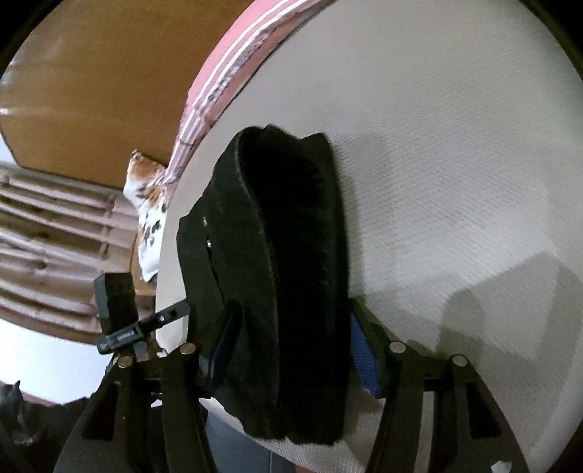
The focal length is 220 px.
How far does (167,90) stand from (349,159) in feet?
2.447

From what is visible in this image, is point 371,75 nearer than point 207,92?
Yes

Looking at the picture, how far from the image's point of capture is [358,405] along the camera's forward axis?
10.1cm

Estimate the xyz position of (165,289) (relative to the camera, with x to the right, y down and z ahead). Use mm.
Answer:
(-375, 132, 596)

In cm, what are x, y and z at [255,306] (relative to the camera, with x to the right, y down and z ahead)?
(-1.7, 3.1, 11.0)

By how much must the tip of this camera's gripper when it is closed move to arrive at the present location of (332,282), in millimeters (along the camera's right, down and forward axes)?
(22, -17, -11)

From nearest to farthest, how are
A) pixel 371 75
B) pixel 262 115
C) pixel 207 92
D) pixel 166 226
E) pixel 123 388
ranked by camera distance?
1. pixel 123 388
2. pixel 371 75
3. pixel 262 115
4. pixel 207 92
5. pixel 166 226

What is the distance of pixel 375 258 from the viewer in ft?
0.382

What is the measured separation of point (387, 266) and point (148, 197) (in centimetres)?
119.3

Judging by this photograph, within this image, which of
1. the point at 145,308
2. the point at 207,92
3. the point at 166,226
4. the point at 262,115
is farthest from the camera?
the point at 145,308

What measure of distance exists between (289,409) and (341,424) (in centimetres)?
3.7

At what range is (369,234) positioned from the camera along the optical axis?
12.2 cm

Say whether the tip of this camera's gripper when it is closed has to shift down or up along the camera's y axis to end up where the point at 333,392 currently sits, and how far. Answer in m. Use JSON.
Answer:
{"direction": "down", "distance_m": 0.046}

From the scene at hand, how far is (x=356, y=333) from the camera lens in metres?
0.097

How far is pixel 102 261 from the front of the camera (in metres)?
1.003

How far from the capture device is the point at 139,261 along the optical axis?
1.005 metres

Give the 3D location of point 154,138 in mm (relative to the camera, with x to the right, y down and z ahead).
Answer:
(-570, -456, 742)

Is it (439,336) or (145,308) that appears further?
(145,308)

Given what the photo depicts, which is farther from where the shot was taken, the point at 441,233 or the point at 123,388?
the point at 441,233

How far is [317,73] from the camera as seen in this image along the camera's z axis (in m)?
0.191

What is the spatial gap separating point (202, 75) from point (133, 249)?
1.130 m

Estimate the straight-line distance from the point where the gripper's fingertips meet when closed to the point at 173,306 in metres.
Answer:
0.191

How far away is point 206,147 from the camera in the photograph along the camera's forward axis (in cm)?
48.3

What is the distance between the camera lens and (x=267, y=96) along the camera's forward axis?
0.275 metres

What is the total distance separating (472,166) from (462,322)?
7.5 centimetres

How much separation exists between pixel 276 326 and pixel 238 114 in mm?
391

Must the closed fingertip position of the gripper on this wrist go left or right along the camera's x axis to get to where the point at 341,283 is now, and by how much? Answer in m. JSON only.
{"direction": "right", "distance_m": 0.028}
